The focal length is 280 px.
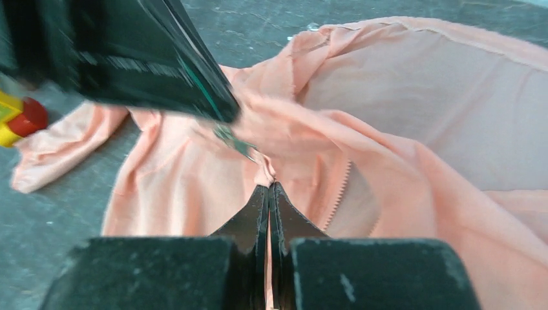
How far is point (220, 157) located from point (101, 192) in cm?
17.1

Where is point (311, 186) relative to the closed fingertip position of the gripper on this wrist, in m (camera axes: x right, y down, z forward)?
(0.037, 0.012, 0.106)

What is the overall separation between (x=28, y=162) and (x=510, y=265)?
1.862 ft

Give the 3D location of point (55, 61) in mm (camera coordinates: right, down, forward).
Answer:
(-100, -43, 127)

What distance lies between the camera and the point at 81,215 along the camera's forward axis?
0.351m

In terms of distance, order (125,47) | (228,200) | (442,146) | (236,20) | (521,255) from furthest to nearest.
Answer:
(236,20), (228,200), (442,146), (521,255), (125,47)

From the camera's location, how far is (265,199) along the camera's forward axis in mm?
117

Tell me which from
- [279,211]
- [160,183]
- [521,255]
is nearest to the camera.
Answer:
[279,211]

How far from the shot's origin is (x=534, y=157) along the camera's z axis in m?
0.227

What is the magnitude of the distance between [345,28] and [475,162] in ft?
0.674

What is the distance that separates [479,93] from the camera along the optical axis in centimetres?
26.2

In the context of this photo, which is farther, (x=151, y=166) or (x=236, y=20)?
(x=236, y=20)

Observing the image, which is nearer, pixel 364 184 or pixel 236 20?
pixel 364 184

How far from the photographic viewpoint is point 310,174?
0.256 m

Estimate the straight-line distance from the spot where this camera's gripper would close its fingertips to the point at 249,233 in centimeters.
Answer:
6.9

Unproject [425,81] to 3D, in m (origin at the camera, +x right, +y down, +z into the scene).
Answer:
(0.157, -0.077, 0.284)

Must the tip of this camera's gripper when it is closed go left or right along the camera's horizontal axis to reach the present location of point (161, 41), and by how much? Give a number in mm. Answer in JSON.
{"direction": "left", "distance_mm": 51}

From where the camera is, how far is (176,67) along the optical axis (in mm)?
140

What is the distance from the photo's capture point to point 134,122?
391 millimetres

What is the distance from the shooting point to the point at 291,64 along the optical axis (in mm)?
295

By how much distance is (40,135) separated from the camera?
421 mm

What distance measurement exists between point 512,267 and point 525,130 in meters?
0.122

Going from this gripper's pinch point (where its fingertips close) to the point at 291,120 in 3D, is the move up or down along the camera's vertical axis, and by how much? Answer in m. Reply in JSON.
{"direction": "up", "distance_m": 0.038}

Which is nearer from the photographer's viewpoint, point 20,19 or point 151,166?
point 20,19

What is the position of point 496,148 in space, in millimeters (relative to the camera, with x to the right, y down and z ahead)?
(193, -7, 238)

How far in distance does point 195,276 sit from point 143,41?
132 mm

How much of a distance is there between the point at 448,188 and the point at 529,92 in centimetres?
14.0
